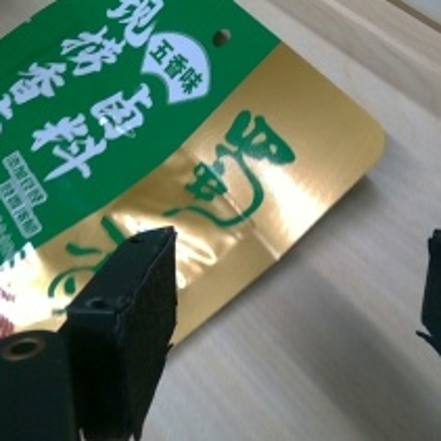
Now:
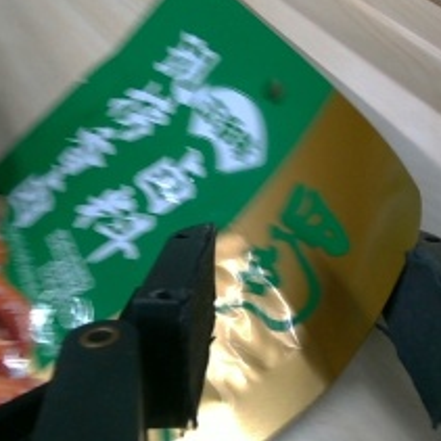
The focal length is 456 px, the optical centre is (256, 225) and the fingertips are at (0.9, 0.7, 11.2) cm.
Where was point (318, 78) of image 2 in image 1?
[265, 31]
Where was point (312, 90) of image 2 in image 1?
[259, 40]
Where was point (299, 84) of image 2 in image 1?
[246, 34]
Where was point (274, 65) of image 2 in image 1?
[221, 18]
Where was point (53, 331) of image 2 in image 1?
[10, 241]
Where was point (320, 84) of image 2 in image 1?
[267, 36]
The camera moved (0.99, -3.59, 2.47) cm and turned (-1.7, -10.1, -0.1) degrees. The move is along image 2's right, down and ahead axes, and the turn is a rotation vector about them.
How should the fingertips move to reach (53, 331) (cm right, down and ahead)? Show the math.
In image 1: (10, 241)
Lens distortion: small
With the camera's turn undone = (10, 241) rotated by (1.7, 10.1, 0.1) degrees = (106, 226)
Disparity in y = 226 - 331 = -105 px
Pixels from centre = 226 - 225 = 1 px
Depth = (focal length * move down - pixels from centre * move ahead) / disparity = (456 * (-3.59) - 1 * 2.47) / (-105) = (-1637.04 - 2.47) / (-105) = -1639.51 / (-105) = 15.6 cm
Right of the camera = (x - centre x) * depth / focal length = (53 - 256) * 15.6 / 456 = -6.9 cm
Down from the camera = (y - centre y) * depth / focal length = (331 - 225) * 15.6 / 456 = 3.6 cm
Offset = (right, down, depth) - fingertips = (-6.9, 3.6, 15.6) - (0.9, 0.7, 11.2) = (-7.8, 2.9, 4.4) cm
Between the fingers? no
